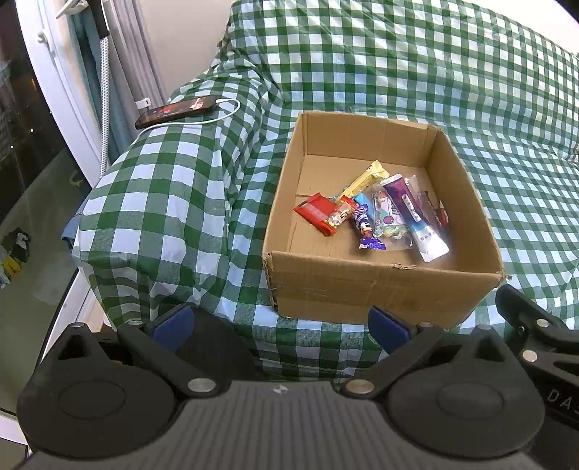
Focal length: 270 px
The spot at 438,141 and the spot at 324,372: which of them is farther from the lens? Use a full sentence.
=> From the camera's viewpoint, the farther of the spot at 438,141 and the spot at 324,372 is the spot at 438,141.
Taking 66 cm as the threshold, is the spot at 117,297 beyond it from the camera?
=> no
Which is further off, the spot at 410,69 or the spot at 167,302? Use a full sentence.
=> As for the spot at 410,69 and the spot at 167,302, the farther away is the spot at 410,69.
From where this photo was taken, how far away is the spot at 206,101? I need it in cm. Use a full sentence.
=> Along the camera's viewing axis, the spot at 206,101 is 45.1 cm out.
